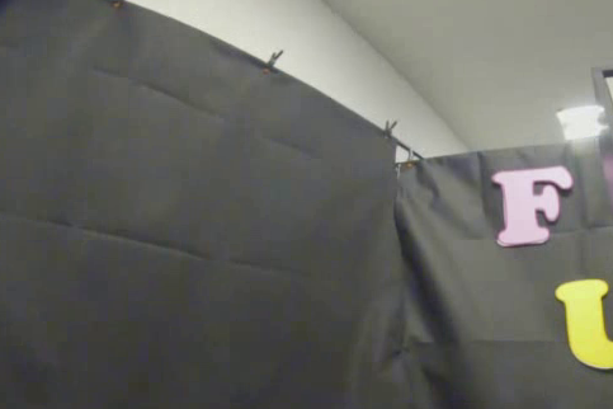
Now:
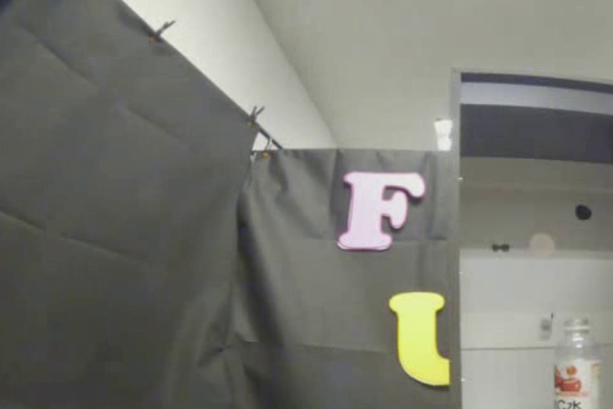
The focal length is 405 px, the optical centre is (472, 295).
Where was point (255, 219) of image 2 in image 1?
[414, 226]
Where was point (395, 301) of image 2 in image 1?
[561, 291]
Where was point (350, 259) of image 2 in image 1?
[512, 255]
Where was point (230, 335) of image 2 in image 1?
[406, 338]
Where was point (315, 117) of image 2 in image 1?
[443, 124]
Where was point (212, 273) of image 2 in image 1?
[380, 281]
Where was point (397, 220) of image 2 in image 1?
[551, 213]
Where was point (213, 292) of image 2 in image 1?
[384, 298]
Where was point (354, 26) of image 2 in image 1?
[452, 30]
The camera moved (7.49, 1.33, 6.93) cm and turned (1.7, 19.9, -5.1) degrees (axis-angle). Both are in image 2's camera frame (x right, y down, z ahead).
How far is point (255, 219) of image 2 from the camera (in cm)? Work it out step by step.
Match in image 1: (414, 226)
Lens distortion: too large to triangulate
Depth ≈ 125.3 cm
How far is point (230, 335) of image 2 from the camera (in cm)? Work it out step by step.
Match in image 1: (406, 338)
Lens distortion: too large to triangulate
Depth ≈ 110.8 cm
